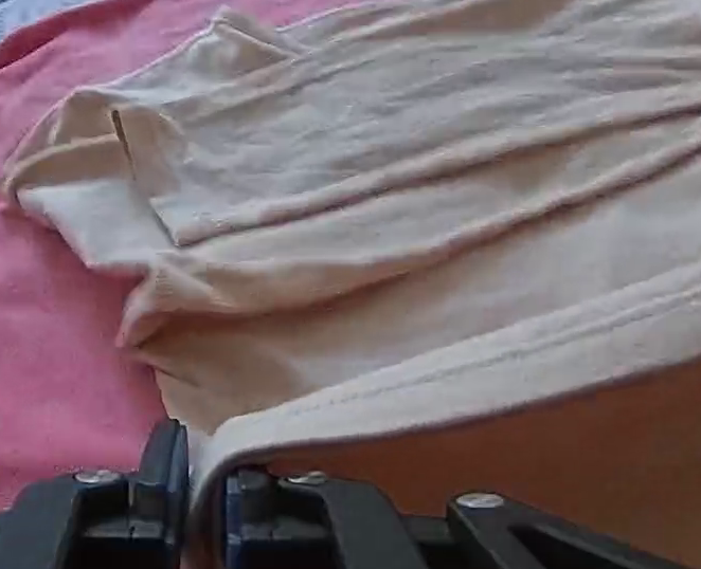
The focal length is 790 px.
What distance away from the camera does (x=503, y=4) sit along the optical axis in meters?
0.395

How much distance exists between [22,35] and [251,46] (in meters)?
0.157

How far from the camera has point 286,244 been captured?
11.00 inches

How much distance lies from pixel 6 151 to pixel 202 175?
117 mm

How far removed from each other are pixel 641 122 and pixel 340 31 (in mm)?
168

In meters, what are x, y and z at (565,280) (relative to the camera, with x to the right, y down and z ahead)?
(0.075, -0.001, 0.267)

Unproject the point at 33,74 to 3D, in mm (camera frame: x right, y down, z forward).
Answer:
(-176, -119, 409)

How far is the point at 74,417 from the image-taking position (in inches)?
9.44

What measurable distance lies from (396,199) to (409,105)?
6.3 cm

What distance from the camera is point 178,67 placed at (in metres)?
0.382

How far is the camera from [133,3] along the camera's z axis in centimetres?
46.1

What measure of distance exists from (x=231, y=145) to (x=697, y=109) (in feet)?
0.700

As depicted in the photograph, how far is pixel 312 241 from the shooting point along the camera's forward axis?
0.918ft

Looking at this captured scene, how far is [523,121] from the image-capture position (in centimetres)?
33.1

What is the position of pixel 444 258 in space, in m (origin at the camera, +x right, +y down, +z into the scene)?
(0.033, -0.009, 0.276)

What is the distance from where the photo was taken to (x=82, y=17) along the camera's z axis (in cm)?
45.0

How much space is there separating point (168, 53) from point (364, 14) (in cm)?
11.1

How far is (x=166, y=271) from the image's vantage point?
24.6 cm
